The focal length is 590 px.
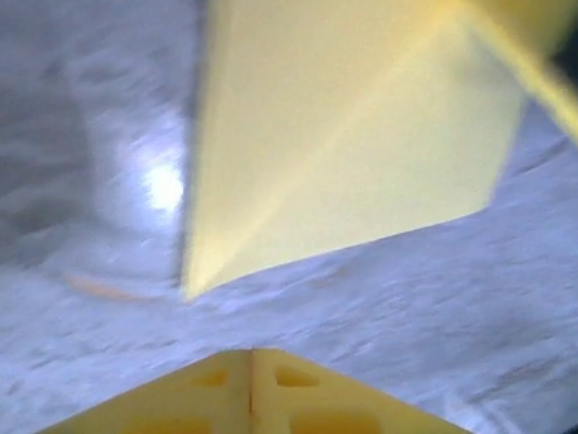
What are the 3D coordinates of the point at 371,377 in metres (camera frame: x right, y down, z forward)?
(0.025, 0.050, 0.193)

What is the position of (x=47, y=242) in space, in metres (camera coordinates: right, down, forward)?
(-0.041, 0.004, 0.098)

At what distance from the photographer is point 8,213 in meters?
0.091

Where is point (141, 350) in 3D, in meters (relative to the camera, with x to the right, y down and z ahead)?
(-0.031, 0.028, 0.125)

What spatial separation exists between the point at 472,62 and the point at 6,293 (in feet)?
0.364

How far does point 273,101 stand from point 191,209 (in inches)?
1.02

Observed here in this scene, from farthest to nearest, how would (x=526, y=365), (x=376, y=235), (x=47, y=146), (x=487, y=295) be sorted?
(x=526, y=365), (x=487, y=295), (x=376, y=235), (x=47, y=146)

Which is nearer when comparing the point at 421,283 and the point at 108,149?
the point at 108,149

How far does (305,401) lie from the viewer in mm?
75

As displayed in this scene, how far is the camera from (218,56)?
0.098 metres

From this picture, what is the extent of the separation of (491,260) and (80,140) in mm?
148

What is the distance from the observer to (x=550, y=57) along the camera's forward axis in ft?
0.282

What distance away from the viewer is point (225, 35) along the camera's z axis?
96 millimetres

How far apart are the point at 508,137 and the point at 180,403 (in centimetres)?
12.6

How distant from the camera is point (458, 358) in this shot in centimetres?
22.5

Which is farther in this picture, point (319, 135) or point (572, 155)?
point (572, 155)

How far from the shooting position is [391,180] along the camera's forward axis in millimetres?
145

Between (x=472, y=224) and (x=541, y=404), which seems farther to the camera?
(x=541, y=404)

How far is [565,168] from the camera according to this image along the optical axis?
195 mm

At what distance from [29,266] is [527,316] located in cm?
20.1

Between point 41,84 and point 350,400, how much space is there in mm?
61

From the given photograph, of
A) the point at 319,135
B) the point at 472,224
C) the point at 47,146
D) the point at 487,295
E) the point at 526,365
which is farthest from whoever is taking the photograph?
the point at 526,365

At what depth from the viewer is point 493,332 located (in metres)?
0.231
